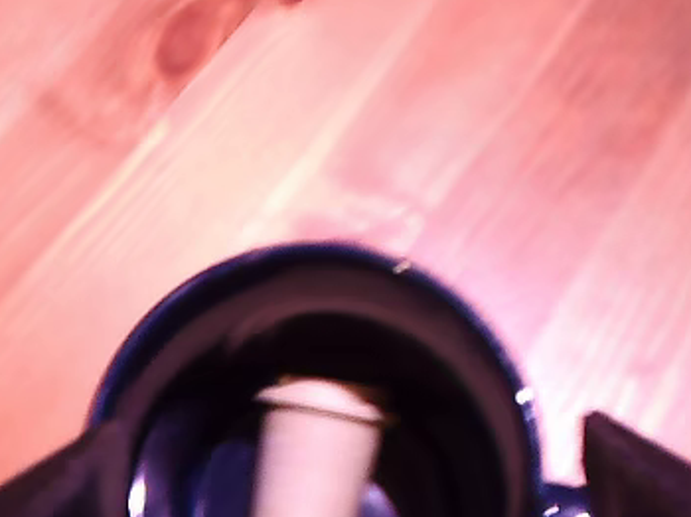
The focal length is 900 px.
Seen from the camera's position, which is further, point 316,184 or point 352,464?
point 316,184

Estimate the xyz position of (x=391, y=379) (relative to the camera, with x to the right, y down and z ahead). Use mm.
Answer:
(11, 28, 209)

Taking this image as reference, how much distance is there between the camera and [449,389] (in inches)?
7.44

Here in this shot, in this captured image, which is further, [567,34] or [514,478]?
[567,34]

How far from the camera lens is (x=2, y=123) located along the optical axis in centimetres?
28.7

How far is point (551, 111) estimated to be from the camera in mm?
295

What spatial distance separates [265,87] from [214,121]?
0.021 m

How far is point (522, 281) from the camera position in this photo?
0.895 feet

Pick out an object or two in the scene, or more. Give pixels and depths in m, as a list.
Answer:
- table [504, 64]: 0.301 m

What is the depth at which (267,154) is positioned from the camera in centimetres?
28.6

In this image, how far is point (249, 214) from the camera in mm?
278

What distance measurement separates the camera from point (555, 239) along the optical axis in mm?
278

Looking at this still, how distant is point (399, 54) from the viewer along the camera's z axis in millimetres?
301

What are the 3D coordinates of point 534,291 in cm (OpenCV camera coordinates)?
(5.6, 1.0, 27.2)

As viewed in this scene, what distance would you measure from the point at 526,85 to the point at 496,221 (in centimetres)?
5.1

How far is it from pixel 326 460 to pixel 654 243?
12.8 cm

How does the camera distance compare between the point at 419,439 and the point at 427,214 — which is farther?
the point at 427,214

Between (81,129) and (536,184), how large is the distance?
146mm
